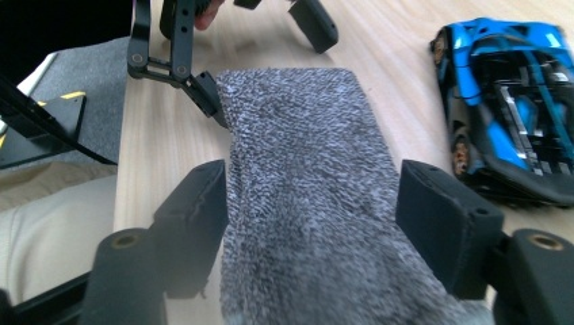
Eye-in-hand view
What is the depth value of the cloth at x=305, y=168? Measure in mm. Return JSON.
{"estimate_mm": 163}

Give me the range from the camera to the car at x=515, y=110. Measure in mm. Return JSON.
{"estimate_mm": 142}

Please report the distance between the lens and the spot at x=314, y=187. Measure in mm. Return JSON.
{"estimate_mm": 154}

